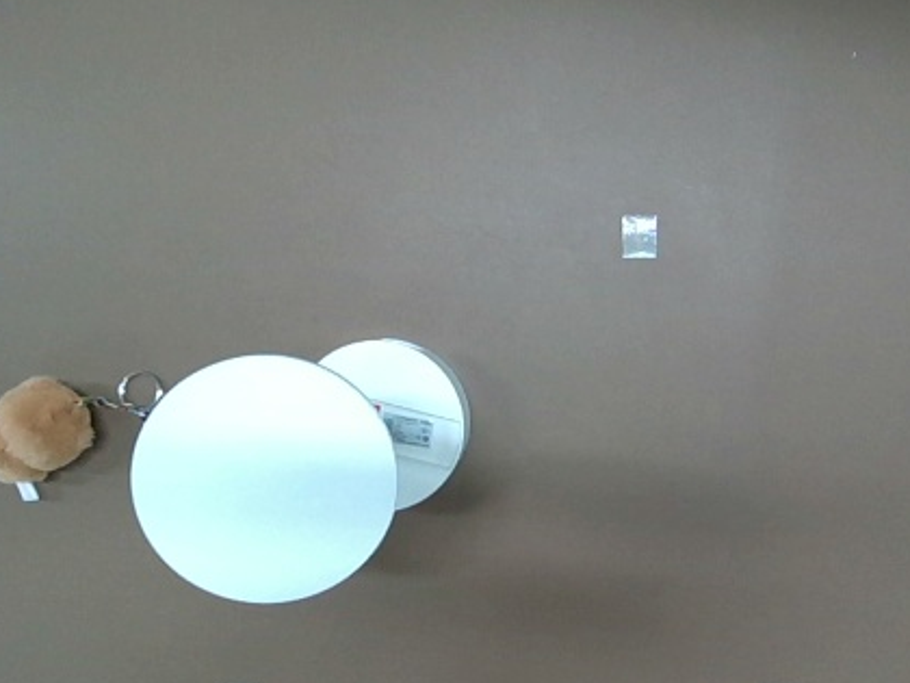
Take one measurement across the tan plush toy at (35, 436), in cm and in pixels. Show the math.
Actual span ≈ 5.9 cm
Edges: (10, 392), (53, 469)
Span in pixels = √((53 - 10)² + (469 - 392)²) = 88 px
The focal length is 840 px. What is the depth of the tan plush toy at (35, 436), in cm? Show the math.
Depth = focal length · actual span / span in pixels = 840 · 5.9 / 88 = 56.3 cm
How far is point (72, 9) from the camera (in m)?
0.572
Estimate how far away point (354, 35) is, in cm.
57.6
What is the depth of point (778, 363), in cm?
60.1
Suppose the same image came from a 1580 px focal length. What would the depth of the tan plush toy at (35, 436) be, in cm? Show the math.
Depth = focal length · actual span / span in pixels = 1580 · 5.9 / 88 = 105.9 cm
